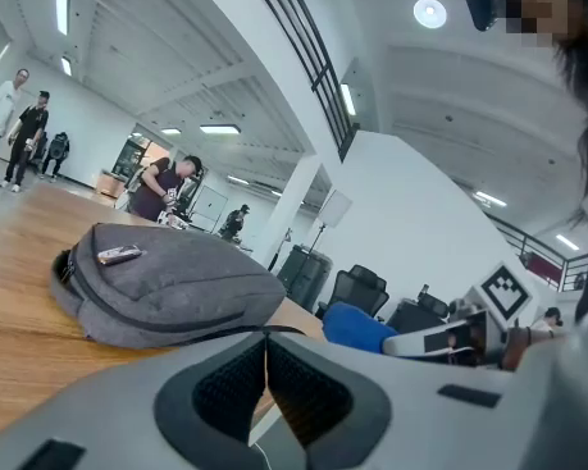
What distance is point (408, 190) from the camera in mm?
3065

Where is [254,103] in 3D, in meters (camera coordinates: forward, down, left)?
(2.462, -1.939, 0.526)

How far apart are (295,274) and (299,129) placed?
6.325 ft

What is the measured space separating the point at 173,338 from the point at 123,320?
7.4 cm

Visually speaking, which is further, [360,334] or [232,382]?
[360,334]

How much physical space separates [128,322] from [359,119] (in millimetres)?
4952

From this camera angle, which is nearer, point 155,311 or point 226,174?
point 155,311

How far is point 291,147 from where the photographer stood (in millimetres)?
3391

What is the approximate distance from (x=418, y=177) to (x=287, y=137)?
2.34m

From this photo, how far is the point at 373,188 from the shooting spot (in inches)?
129.34

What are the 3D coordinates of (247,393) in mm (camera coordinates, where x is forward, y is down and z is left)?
(80, 82, 21)

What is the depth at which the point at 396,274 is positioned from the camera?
2782 mm

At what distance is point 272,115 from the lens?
8.634ft

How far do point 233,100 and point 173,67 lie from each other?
1.08 metres

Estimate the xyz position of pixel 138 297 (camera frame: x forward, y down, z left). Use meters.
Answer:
(0.191, 0.081, 0.194)

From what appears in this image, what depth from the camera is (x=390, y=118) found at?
375.2cm

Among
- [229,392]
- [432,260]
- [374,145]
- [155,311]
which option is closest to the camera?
[229,392]

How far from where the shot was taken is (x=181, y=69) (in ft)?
6.62

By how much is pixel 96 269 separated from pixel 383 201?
138.68 inches

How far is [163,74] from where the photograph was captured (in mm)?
2176

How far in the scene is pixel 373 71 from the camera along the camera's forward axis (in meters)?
2.76

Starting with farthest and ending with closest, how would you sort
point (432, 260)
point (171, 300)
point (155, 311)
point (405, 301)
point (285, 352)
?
point (432, 260), point (405, 301), point (171, 300), point (155, 311), point (285, 352)

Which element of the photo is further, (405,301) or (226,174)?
(226,174)
